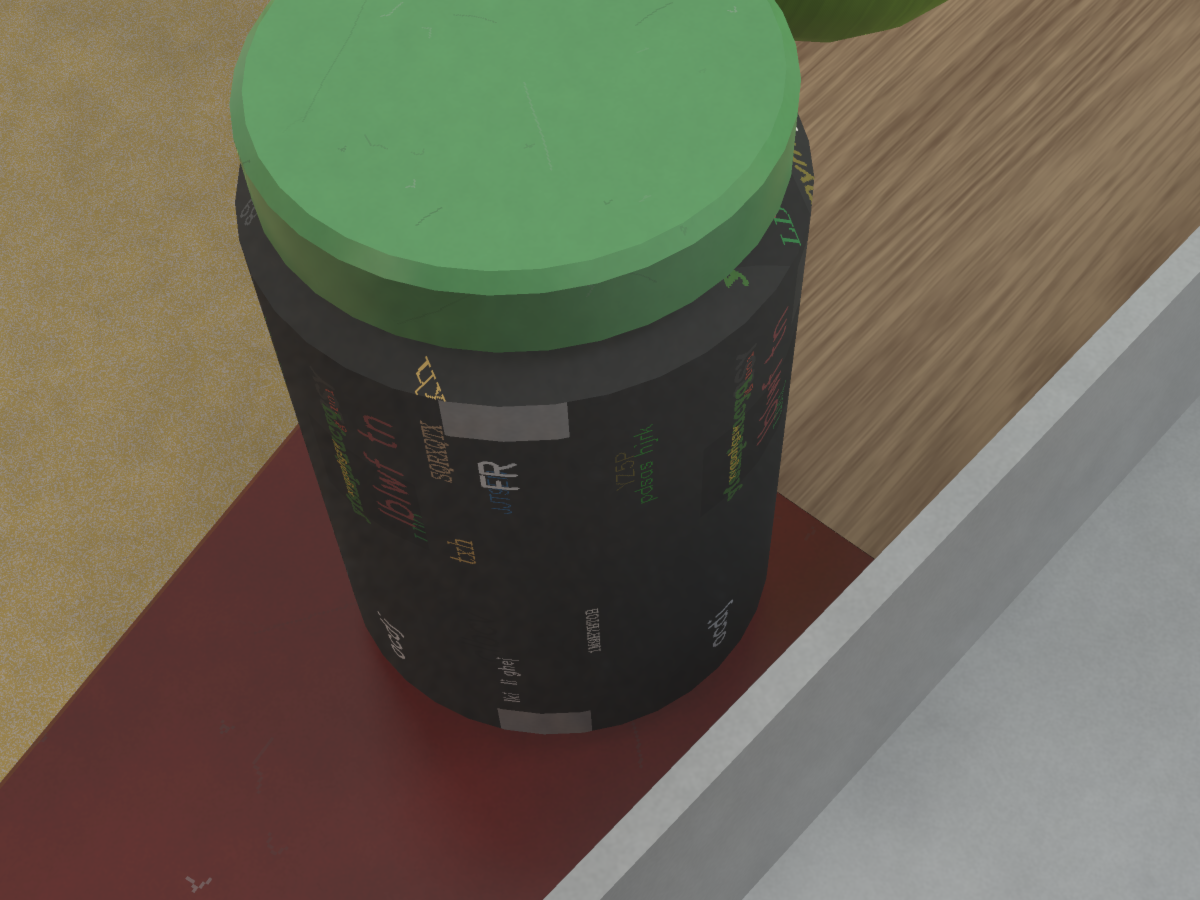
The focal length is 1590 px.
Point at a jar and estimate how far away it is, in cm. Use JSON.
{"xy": [534, 327], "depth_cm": 19.1}
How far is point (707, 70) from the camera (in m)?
0.203
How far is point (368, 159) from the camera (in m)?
0.196
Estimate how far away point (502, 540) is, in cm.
22.7
